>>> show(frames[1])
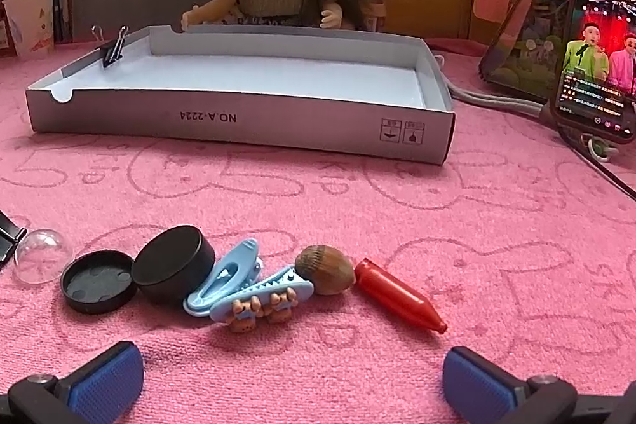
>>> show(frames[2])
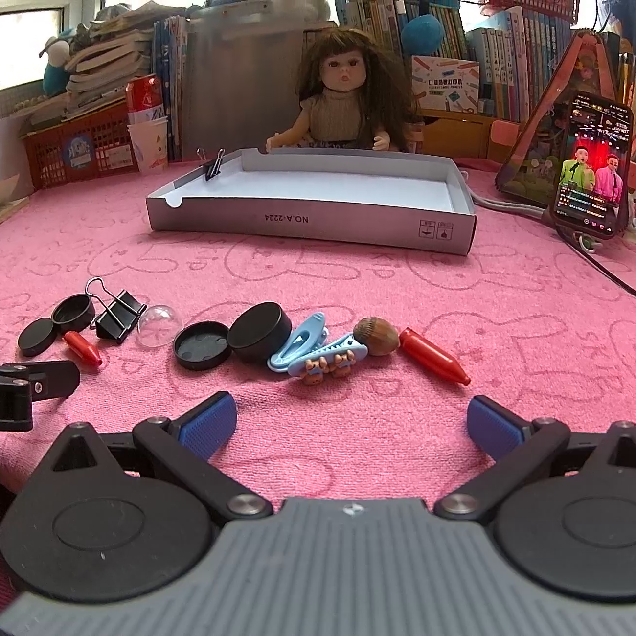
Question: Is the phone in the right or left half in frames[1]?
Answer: Right

